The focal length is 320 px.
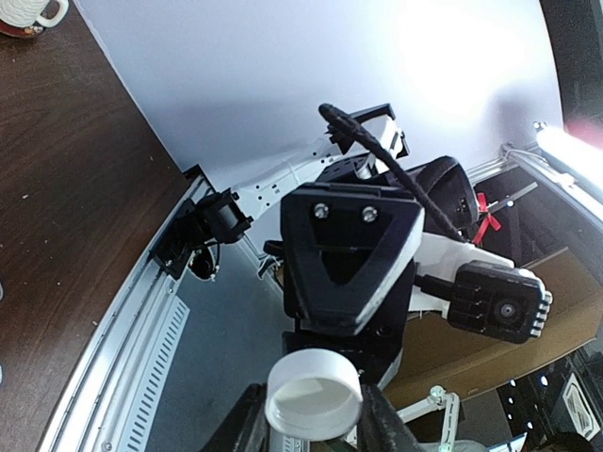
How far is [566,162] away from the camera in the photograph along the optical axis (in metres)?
0.458

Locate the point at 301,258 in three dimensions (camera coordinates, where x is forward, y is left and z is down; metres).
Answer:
(0.110, 0.003, 0.008)

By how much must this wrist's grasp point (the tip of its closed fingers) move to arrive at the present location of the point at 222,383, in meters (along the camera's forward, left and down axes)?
(0.413, 0.155, 0.210)

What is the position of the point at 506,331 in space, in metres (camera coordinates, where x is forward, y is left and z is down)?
(0.145, -0.107, 0.053)

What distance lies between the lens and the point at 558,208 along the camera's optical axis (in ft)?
1.716

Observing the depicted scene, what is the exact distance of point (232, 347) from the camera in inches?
22.86

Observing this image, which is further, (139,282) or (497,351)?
(497,351)

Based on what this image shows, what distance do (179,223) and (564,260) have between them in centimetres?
307.3

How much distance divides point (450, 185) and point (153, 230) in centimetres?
47.8

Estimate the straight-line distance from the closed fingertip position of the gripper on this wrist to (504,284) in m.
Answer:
0.120

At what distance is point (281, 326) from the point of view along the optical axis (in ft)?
2.686

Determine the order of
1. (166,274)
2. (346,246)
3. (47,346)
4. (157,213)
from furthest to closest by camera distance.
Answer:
1. (157,213)
2. (166,274)
3. (47,346)
4. (346,246)

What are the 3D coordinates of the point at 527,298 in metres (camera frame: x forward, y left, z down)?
(0.136, -0.113, 0.033)

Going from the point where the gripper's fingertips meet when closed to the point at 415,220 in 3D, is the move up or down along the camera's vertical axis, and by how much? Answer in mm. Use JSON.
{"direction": "up", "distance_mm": 59}

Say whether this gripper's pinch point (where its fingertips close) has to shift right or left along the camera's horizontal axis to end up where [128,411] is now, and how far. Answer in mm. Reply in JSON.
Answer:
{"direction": "left", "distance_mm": 228}

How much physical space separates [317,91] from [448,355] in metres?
2.531

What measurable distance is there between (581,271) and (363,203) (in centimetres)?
304.9

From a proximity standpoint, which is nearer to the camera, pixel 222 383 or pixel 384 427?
pixel 384 427

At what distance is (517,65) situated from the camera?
557 millimetres

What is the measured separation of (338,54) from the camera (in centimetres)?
58.4

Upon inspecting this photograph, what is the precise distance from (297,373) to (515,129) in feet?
2.712

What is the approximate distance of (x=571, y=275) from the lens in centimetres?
210.8

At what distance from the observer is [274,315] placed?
0.809m

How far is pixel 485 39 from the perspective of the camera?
1.758ft

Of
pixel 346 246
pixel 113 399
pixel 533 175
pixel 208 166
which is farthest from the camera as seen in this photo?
pixel 208 166
